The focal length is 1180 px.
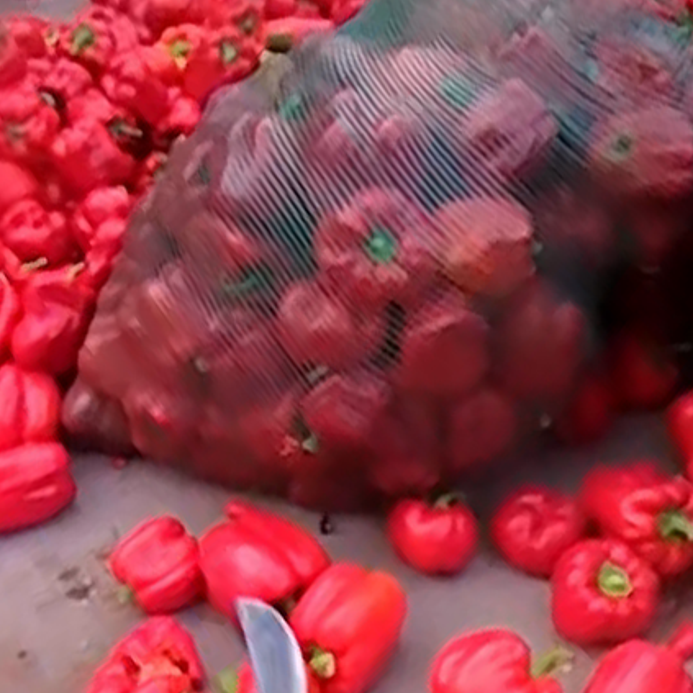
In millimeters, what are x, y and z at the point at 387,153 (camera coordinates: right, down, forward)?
(32, -152, 923)

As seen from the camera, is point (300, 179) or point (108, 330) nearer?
point (300, 179)

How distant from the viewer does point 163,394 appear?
3.374 ft

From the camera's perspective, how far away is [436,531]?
0.995m

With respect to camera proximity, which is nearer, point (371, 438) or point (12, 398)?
point (371, 438)

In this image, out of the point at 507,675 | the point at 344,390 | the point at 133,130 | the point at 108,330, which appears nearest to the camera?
the point at 507,675

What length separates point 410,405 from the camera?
0.943 m

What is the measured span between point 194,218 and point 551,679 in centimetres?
45.6

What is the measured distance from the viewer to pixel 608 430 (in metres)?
1.121

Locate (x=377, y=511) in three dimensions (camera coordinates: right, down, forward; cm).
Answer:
(2.8, 15.2, 110.0)

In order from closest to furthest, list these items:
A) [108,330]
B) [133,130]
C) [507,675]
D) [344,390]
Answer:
1. [507,675]
2. [344,390]
3. [108,330]
4. [133,130]

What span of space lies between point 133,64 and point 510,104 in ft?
2.222

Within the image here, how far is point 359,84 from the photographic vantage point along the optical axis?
37.46 inches

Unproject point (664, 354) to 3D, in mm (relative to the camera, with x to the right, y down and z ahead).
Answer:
(317, 8, 1192)

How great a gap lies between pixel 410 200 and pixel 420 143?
5.1 cm

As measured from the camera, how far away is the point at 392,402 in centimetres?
93.5

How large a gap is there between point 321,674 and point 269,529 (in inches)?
5.14

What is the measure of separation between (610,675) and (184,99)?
92.3cm

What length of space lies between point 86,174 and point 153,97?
0.206 m

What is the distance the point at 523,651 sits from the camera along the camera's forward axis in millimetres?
854

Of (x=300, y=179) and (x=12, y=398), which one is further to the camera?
(x=12, y=398)

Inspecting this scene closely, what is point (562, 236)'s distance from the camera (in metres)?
1.026

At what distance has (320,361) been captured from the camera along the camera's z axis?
3.035 feet
